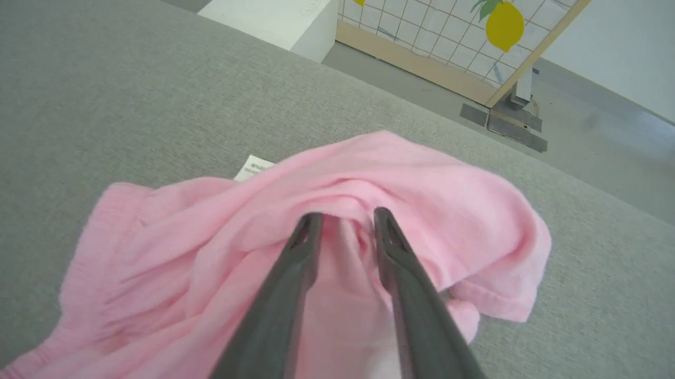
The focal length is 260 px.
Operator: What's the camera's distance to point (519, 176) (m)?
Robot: About 0.205 m.
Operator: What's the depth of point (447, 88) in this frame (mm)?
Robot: It's about 719 mm away.
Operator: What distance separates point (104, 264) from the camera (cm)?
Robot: Approximately 10.7 cm.
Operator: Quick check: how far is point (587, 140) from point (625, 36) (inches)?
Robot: The distance is about 11.0 in.
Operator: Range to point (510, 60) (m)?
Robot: About 0.574 m from the camera.
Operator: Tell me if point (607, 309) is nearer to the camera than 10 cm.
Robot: no
